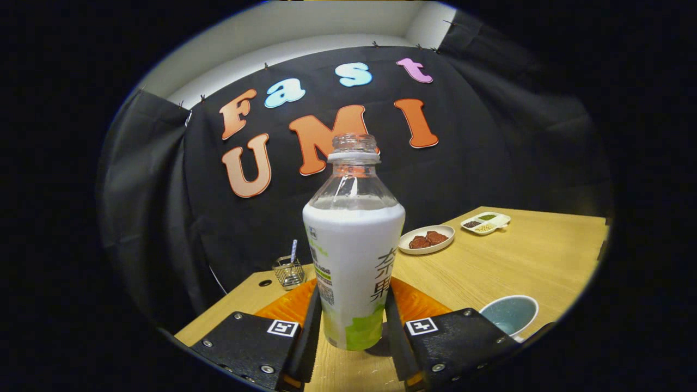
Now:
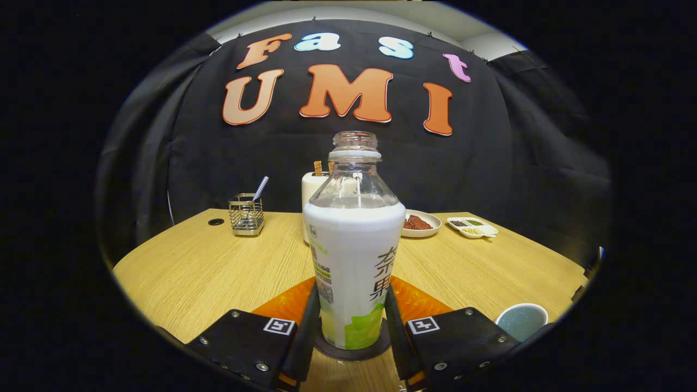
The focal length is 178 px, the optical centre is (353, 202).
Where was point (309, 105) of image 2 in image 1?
[305, 163]
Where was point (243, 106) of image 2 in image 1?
[248, 178]
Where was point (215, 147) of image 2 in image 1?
[239, 218]
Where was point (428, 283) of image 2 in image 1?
[449, 289]
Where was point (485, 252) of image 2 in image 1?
[500, 244]
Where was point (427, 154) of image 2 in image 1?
[424, 170]
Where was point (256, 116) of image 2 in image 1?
[264, 185]
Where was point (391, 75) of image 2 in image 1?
[362, 107]
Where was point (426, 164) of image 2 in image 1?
[426, 179]
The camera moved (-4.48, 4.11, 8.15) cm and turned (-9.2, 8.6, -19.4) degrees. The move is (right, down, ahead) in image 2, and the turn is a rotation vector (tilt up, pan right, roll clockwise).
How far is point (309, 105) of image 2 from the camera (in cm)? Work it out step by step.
Same point in image 1: (305, 163)
Lens distortion: too large to triangulate
Depth by eye ≈ 53.9 cm
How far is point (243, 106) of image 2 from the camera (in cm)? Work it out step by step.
Same point in image 1: (248, 178)
Lens distortion: too large to triangulate
Depth by eye ≈ 50.7 cm
